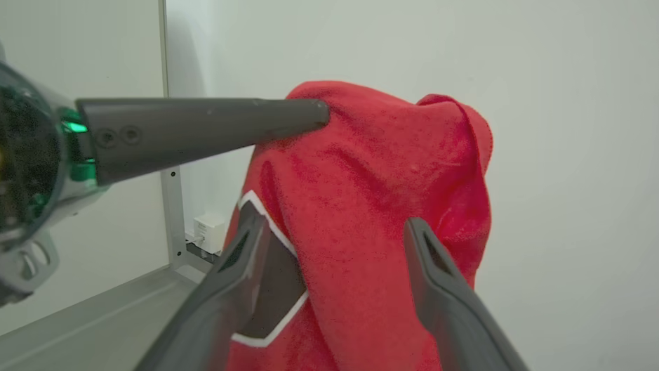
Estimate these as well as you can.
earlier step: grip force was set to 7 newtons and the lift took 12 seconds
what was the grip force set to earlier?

the grip force was set to 7 newtons.

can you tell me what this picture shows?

a dark robot arm or gripper reaches in from the left and holds up a red cloth with a dark, white-edged patch, in front of pale walls, with two more gripper fingers at the bottom.

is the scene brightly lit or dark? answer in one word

bright

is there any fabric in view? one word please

yes

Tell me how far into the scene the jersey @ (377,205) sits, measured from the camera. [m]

0.142 m.

